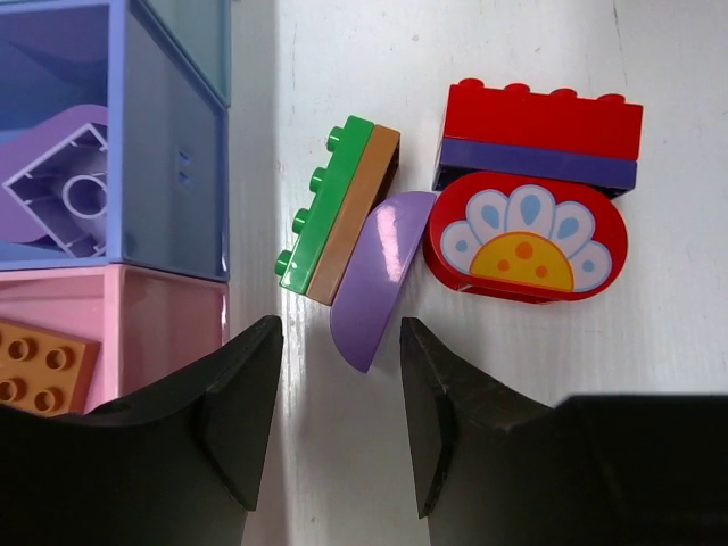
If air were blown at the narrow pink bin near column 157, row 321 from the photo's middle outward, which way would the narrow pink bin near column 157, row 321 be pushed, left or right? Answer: left
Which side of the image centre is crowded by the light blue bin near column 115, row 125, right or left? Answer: left
